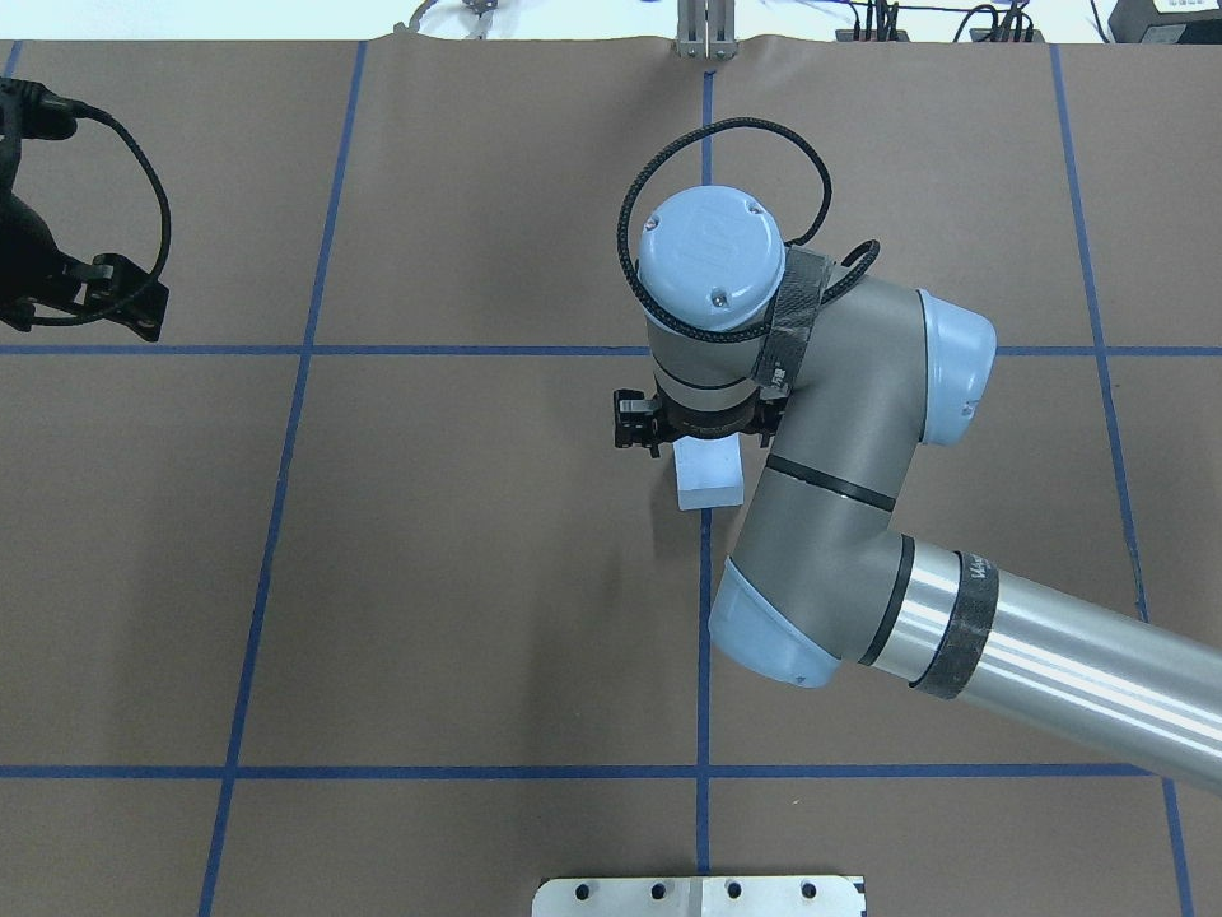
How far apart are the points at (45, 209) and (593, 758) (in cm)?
81.9
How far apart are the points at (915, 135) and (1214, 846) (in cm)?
75.5
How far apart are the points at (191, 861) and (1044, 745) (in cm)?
71.8
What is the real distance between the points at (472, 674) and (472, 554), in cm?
10.8
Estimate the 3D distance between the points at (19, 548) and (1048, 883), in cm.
95.7
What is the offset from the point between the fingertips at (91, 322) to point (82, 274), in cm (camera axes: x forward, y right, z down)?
-9.2, 6.0, -1.7
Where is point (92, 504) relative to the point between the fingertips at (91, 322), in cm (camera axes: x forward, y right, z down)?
16.4, -11.6, 14.5
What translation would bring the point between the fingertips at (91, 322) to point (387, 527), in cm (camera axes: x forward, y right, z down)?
16.3, 15.9, 16.6
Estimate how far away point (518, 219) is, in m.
0.95
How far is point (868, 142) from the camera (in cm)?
99.1
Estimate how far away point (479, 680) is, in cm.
78.8
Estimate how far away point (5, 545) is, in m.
0.82
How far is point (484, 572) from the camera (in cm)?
81.9
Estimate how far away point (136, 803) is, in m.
0.74
